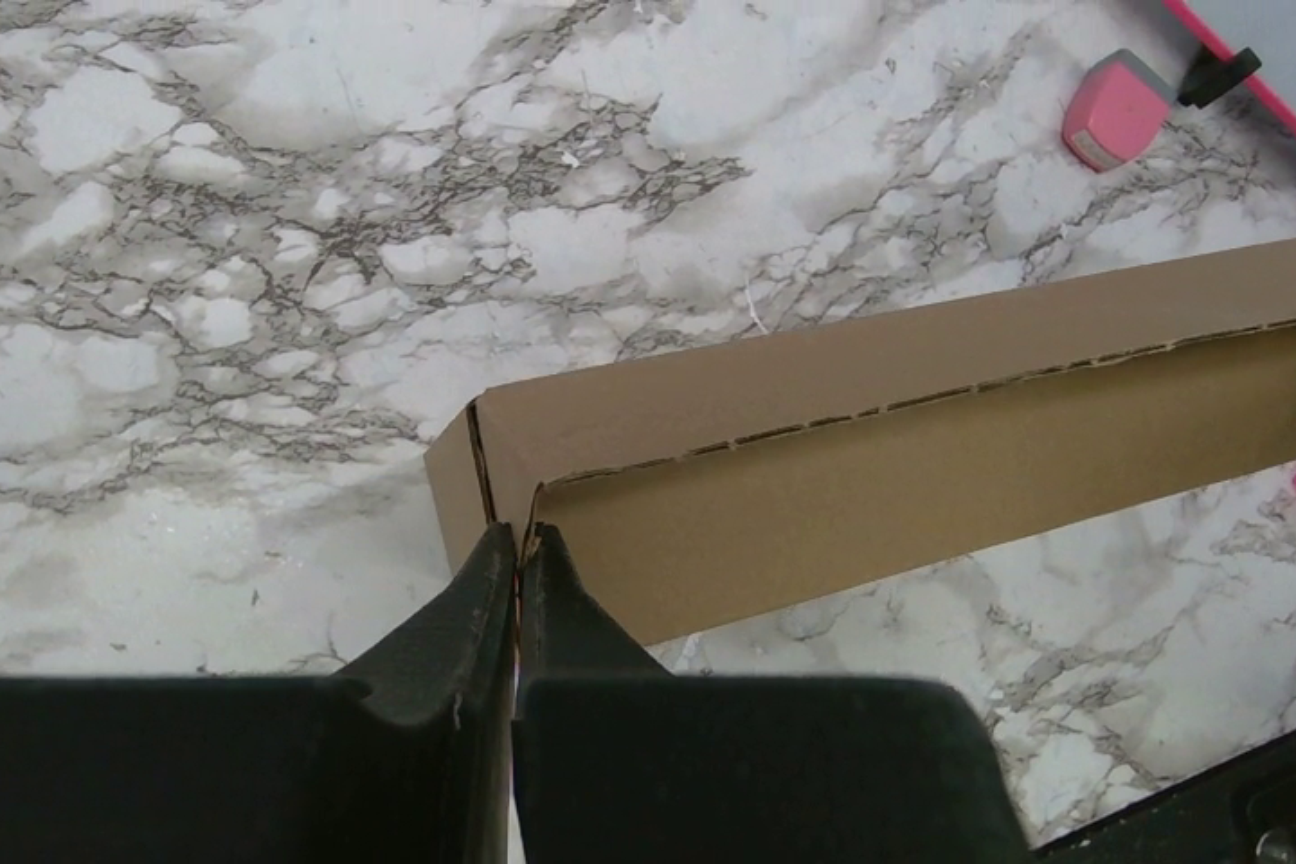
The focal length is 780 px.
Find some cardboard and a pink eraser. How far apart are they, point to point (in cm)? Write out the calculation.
Cardboard: pixel (755, 472), depth ≈ 19.1 cm
Pink eraser: pixel (1120, 107), depth ≈ 41.2 cm
Gap in the image plane ≈ 31.3 cm
Depth gap = 41.2 - 19.1 = 22.1 cm
Distance = sqrt(gap in the image plane^2 + depth gap^2) = sqrt(31.3^2 + 22.1^2) = 38.3 cm
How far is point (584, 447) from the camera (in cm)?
16.4
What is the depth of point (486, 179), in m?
0.357
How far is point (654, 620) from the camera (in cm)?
18.7
